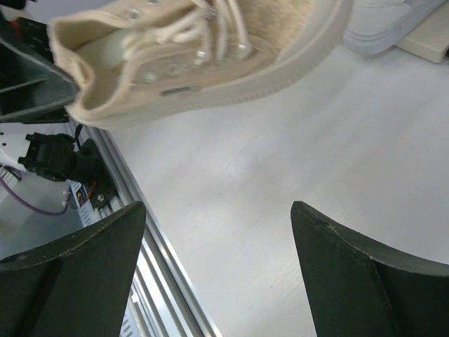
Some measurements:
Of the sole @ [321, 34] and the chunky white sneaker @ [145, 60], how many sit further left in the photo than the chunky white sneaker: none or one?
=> None
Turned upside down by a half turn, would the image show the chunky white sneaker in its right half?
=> Yes
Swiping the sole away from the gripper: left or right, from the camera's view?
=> Right
